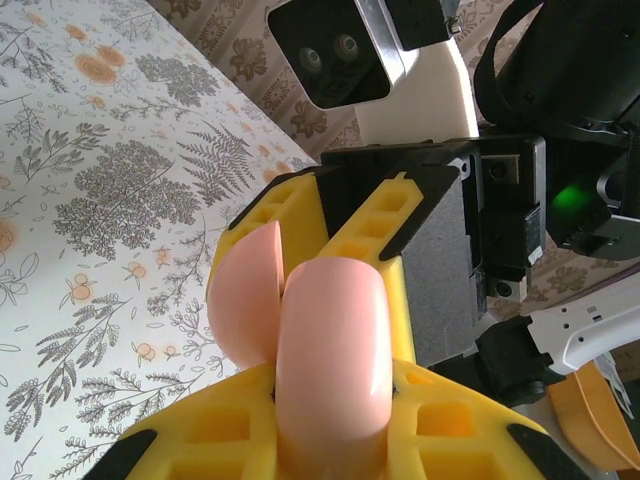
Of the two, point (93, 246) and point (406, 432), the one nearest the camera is point (406, 432).
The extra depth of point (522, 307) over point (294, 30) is 26 in.
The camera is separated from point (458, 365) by 19 in.
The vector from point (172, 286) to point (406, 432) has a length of 12 in.
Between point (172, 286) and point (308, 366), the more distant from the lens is point (172, 286).
